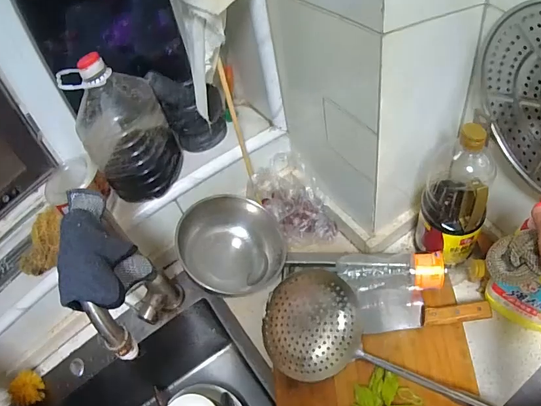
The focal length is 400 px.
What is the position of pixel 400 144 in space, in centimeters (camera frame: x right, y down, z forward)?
(18.5, -8.9, 55.9)

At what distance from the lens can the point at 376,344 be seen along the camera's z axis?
57.2 centimetres

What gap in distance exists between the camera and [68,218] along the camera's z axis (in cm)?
40.3

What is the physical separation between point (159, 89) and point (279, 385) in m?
0.518

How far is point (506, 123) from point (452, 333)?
0.341m

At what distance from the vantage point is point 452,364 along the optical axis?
0.529 metres

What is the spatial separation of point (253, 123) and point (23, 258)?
0.492 metres

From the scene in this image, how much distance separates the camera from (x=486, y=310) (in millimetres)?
548

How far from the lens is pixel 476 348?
21.71 inches

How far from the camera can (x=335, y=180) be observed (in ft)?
2.236

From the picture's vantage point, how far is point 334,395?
53.6 centimetres

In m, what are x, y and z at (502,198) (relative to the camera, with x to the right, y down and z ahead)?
(0.386, -0.023, 0.595)

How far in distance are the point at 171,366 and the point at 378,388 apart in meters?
0.482

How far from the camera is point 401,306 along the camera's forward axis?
62.2cm

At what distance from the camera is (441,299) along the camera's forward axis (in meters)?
0.602

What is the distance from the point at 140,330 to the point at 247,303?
0.219 metres

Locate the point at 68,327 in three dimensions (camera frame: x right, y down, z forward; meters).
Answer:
(-0.402, 0.216, 0.682)
